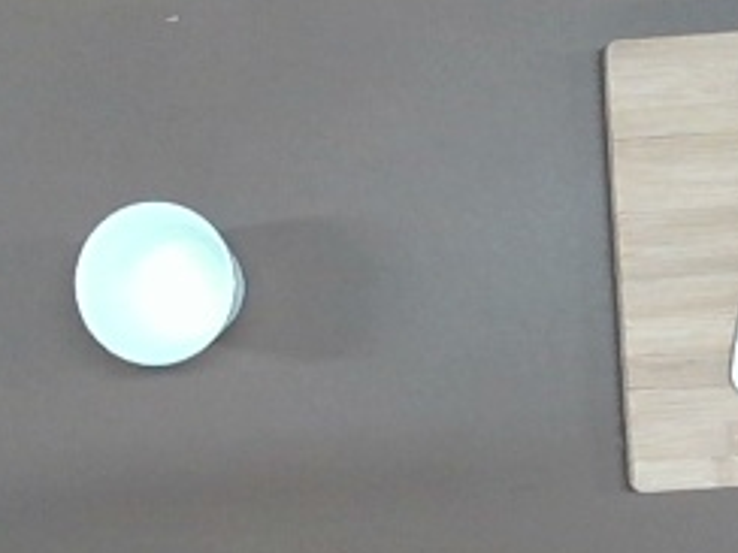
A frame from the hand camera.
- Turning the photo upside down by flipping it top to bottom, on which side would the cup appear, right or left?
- left
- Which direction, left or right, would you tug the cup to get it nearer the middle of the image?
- right
